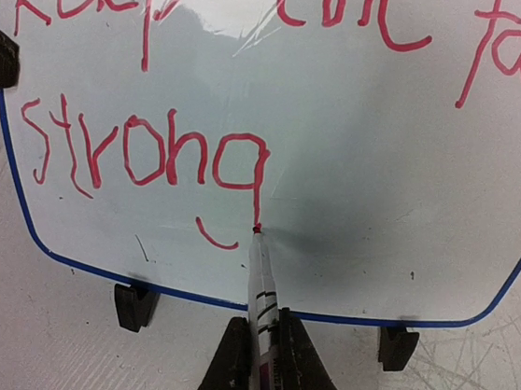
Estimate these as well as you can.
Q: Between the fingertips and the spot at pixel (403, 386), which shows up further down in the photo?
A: the spot at pixel (403, 386)
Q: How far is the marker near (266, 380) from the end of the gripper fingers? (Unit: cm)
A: 2.4 cm
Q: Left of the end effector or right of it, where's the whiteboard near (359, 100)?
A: right
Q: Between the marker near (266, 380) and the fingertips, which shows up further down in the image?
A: the marker near (266, 380)
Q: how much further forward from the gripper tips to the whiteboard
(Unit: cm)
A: 4.6 cm
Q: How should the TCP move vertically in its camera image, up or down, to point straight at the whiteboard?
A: up
